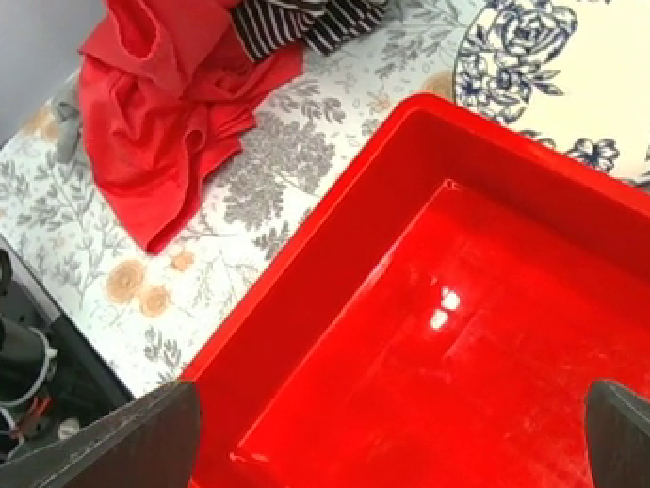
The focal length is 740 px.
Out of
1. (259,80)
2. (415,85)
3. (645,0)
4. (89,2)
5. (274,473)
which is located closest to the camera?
(274,473)

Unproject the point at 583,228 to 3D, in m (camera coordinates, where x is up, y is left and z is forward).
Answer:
(0.009, -0.160, 0.448)

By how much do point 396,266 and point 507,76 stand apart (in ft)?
0.548

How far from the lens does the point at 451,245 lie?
51.1 centimetres

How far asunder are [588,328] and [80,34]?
25.71 inches

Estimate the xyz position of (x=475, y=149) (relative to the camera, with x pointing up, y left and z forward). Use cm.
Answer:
(6.0, -9.7, 47.1)

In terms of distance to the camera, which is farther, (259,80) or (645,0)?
(259,80)

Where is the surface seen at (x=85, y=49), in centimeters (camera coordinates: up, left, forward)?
(16.0, 19.7, 64.8)

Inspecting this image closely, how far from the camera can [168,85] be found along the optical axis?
0.585 metres

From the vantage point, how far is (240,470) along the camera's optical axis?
497 mm

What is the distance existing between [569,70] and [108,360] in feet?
1.375

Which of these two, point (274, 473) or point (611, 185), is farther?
point (274, 473)

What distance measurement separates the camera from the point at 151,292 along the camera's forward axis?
61.7 centimetres

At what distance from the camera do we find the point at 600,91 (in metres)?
0.514

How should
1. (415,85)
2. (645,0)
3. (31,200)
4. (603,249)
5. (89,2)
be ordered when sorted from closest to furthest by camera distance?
(603,249) → (645,0) → (415,85) → (31,200) → (89,2)

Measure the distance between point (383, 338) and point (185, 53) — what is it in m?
0.261

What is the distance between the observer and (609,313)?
442mm

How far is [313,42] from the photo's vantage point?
25.69 inches

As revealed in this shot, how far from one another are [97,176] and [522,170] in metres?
0.380

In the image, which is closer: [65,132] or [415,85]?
[415,85]

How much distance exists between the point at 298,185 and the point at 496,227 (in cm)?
17.3

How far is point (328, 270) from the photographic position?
0.498 m

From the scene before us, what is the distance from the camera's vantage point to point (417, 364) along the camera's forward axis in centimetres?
48.2
